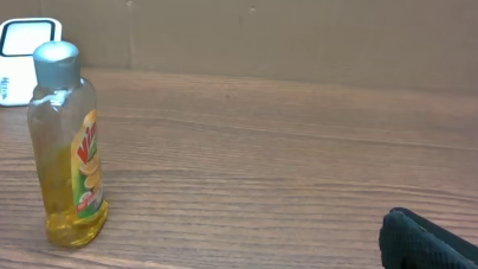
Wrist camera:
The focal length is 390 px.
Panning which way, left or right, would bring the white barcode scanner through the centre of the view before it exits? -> Left
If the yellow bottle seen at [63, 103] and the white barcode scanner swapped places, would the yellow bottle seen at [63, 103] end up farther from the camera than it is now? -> Yes
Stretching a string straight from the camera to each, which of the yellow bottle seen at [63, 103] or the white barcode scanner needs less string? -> The yellow bottle
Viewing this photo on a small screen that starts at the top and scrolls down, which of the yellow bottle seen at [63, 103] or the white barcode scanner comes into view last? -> The yellow bottle
